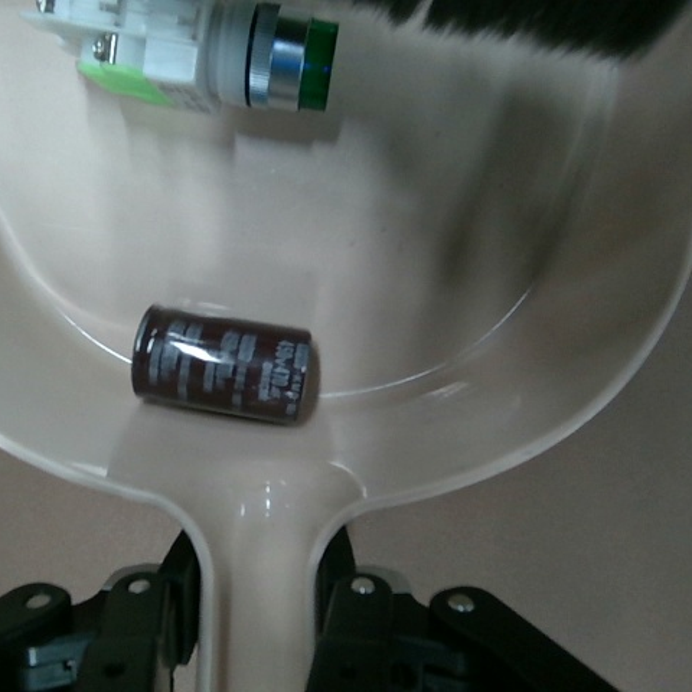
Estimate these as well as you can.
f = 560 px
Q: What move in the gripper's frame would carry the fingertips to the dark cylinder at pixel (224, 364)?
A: 13 mm left, 57 mm up and 15 mm forward
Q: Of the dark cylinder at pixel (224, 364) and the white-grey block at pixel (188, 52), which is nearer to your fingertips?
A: dark cylinder
